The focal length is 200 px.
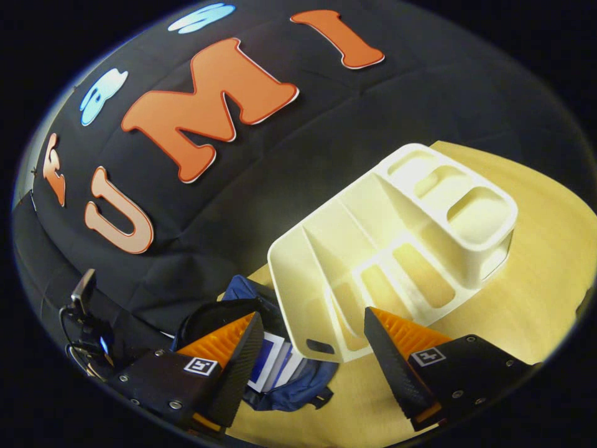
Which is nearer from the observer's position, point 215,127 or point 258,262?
point 215,127

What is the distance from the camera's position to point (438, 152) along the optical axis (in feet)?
0.847

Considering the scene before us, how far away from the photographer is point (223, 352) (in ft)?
0.271

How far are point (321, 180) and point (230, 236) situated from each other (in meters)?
0.316

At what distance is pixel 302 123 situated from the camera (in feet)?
1.399

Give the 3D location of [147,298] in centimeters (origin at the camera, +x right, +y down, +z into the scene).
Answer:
(-67.3, 36.6, 63.6)

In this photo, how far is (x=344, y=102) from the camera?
0.413 metres

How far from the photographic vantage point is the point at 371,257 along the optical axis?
40.2 centimetres

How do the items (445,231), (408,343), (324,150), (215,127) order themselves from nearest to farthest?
1. (408,343)
2. (445,231)
3. (215,127)
4. (324,150)

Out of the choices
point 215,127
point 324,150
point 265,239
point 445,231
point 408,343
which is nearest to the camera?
point 408,343

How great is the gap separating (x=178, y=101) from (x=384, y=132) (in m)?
0.549

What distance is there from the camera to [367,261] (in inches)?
15.99

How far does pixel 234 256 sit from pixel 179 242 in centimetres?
18.7

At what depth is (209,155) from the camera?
0.412 metres

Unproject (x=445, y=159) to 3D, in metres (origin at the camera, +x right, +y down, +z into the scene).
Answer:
(0.238, -0.122, 0.244)

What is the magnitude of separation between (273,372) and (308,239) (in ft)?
0.975

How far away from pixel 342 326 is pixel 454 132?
82.6 cm

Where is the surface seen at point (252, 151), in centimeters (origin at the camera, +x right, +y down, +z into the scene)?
(-10.9, -19.5, 43.8)

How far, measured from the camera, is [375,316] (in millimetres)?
119

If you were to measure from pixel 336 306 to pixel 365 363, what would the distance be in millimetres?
154

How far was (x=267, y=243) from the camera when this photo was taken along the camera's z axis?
0.607 m

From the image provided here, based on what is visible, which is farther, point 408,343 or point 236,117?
point 236,117

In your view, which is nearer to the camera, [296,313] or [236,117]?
[296,313]
